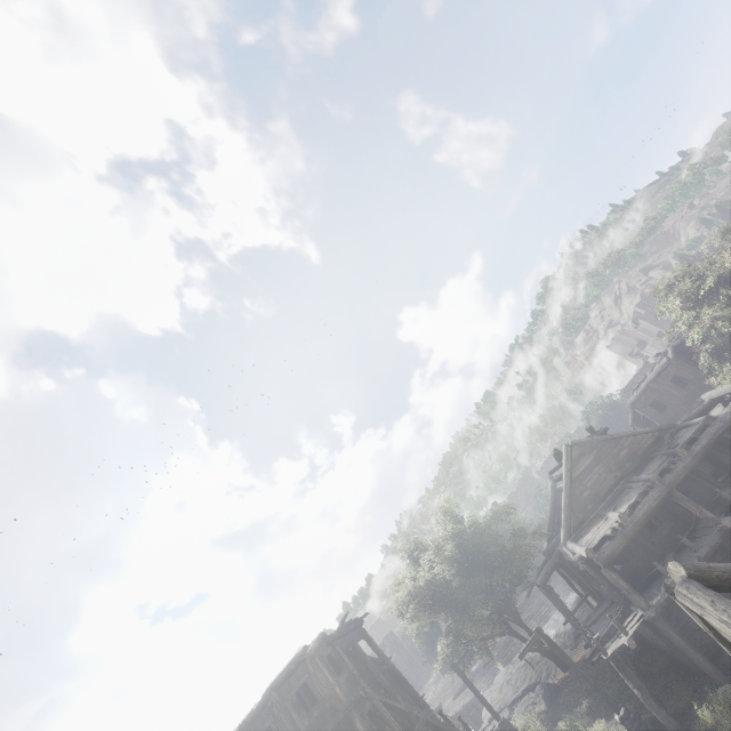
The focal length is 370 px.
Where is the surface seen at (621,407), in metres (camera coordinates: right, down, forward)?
(45.03, 7.32, 64.19)

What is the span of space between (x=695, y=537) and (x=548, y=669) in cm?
2056

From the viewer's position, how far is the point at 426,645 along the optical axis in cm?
5916

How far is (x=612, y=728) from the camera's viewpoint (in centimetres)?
1603

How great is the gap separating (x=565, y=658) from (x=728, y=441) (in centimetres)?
1299

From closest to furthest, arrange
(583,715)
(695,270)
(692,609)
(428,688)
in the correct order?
(692,609)
(583,715)
(695,270)
(428,688)

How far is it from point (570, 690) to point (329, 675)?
15.9m

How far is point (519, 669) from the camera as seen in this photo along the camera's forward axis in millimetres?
30859

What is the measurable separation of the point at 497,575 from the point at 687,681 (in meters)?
13.2

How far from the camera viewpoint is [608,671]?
1967 cm

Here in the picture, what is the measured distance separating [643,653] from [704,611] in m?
19.3

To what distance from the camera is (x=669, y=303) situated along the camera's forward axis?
930 inches

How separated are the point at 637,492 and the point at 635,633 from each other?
869 centimetres

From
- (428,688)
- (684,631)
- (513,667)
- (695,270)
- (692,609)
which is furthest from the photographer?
(428,688)

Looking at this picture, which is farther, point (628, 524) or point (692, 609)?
point (628, 524)

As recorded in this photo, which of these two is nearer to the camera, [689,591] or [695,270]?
[689,591]

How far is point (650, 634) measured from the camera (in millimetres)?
16797

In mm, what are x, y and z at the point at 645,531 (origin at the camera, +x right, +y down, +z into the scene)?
(13306, 7886, 17344)

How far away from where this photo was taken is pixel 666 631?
13.9 m

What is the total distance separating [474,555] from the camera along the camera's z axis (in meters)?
26.6

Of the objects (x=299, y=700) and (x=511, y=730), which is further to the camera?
(x=511, y=730)

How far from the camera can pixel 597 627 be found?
17.7 m

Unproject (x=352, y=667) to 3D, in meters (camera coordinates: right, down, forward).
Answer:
(-0.66, 15.14, 18.31)
